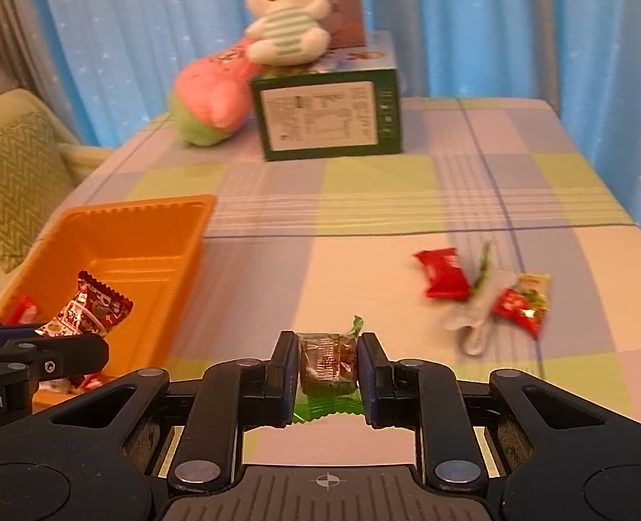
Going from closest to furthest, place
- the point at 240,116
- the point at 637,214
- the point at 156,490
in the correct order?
the point at 156,490 < the point at 240,116 < the point at 637,214

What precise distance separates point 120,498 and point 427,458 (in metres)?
0.045

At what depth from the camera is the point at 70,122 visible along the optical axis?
1.393 m

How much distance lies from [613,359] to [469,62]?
2.319 ft

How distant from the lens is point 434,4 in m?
0.731

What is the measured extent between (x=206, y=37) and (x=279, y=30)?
1.664 ft

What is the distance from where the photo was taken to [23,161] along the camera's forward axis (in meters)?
1.112

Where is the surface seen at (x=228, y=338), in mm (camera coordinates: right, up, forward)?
(-85, -72, 403)

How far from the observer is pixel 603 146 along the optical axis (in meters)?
0.793

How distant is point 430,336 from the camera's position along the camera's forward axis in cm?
37.3

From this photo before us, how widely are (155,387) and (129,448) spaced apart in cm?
2.1

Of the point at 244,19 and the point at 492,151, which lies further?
the point at 244,19

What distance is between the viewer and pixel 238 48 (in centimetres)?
68.9

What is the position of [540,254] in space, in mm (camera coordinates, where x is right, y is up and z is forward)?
(230, 4, 426)

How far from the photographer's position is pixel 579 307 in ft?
1.196

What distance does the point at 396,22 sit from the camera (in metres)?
0.729

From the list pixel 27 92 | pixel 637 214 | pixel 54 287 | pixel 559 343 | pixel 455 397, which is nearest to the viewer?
pixel 455 397

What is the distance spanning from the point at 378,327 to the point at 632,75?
2.399ft

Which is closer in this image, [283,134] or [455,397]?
[455,397]

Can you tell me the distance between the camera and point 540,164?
1.813 feet

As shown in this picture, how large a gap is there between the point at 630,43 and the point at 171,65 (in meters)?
1.115

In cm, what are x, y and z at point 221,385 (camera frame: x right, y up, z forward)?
(-2.0, -2.6, 8.8)

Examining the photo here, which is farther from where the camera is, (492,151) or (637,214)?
(637,214)
